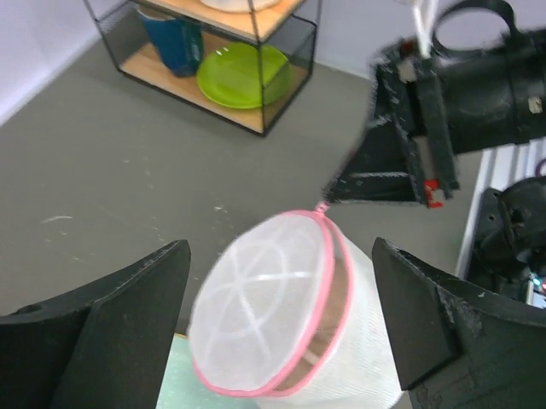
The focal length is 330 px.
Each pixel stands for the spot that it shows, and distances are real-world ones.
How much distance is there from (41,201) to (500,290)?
0.608m

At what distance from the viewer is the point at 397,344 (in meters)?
0.117

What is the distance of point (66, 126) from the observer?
20.66 inches

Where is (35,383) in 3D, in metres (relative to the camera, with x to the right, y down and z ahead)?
(-0.045, 0.033, 0.061)

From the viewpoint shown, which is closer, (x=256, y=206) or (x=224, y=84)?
(x=256, y=206)

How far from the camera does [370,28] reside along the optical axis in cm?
56.4

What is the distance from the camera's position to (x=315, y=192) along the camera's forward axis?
468mm

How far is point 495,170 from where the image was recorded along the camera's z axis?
19.07 inches

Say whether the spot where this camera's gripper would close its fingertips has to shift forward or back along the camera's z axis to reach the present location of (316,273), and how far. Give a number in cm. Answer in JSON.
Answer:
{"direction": "forward", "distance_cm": 9.7}

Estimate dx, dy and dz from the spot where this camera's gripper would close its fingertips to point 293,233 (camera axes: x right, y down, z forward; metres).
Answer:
(0.012, 0.005, 0.135)

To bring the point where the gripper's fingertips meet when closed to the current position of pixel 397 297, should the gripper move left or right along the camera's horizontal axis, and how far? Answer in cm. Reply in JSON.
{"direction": "right", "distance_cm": 4.1}

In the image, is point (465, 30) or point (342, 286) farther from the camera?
point (465, 30)

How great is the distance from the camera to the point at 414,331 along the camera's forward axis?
0.103 meters

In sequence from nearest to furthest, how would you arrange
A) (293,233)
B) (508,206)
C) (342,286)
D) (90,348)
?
(90,348)
(342,286)
(293,233)
(508,206)

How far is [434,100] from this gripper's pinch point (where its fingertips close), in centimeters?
11.4

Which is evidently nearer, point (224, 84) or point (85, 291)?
point (85, 291)

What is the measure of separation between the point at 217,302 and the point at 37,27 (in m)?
0.586

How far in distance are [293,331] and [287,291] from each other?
0.033m

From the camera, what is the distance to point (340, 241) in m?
0.266

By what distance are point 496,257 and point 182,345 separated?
1.203 ft

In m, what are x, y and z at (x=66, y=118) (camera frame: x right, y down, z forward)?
(-0.341, -0.141, 0.533)

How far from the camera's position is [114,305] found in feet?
0.277

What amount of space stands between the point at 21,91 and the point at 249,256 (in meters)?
0.542

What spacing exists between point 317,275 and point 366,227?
0.219 m

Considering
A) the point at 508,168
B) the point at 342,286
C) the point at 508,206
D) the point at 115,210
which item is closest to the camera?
the point at 342,286

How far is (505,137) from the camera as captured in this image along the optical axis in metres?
0.185

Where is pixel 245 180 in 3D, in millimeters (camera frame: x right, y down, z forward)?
(-46, -35, 477)
